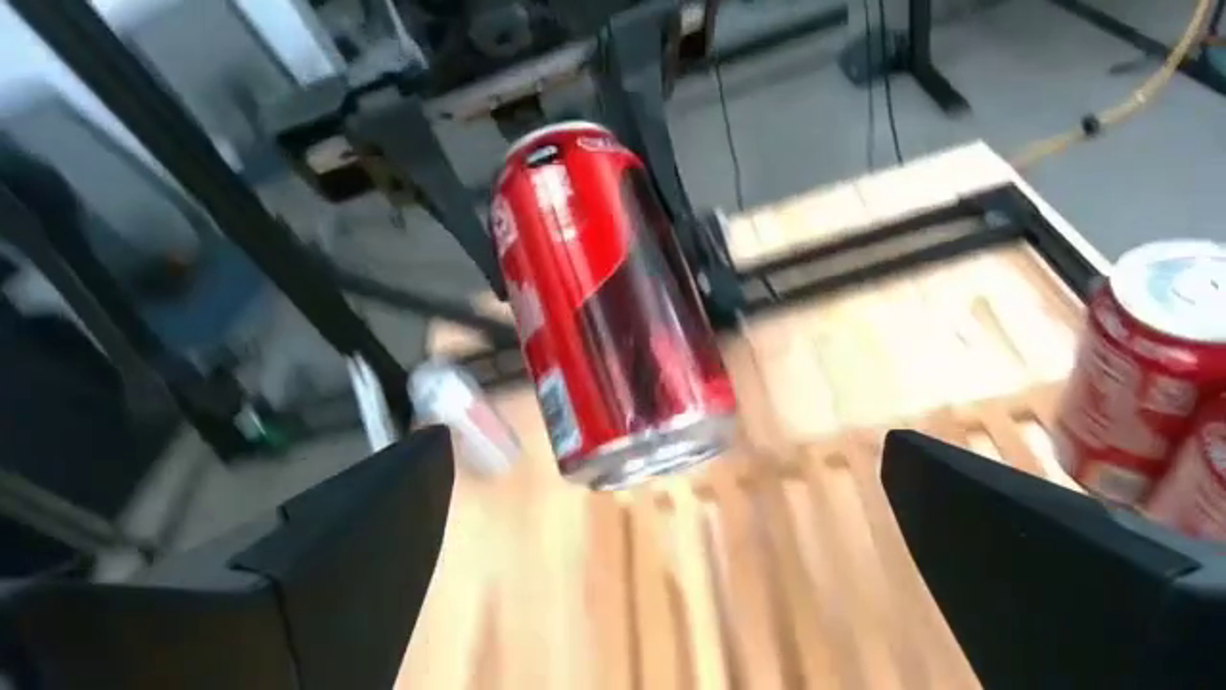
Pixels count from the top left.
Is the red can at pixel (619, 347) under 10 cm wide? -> yes
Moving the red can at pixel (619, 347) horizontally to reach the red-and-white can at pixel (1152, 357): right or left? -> right
